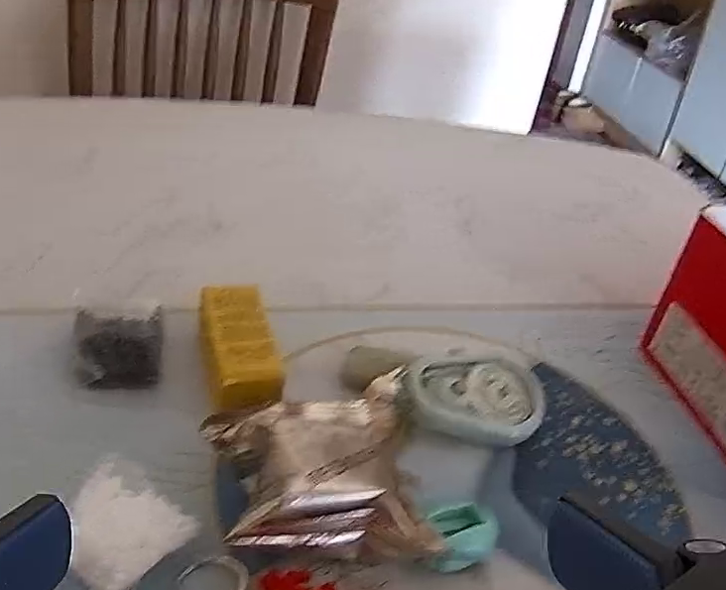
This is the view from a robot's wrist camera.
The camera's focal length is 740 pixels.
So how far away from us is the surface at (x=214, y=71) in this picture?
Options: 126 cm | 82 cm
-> 126 cm
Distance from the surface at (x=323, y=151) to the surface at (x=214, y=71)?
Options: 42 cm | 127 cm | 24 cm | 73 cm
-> 73 cm
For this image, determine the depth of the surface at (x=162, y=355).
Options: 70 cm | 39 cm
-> 39 cm
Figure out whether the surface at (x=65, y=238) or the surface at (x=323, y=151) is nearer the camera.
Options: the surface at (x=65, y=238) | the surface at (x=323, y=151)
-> the surface at (x=65, y=238)
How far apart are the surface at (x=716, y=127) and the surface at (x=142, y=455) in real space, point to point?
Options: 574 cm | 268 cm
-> 268 cm
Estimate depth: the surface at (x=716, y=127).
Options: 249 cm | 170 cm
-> 249 cm
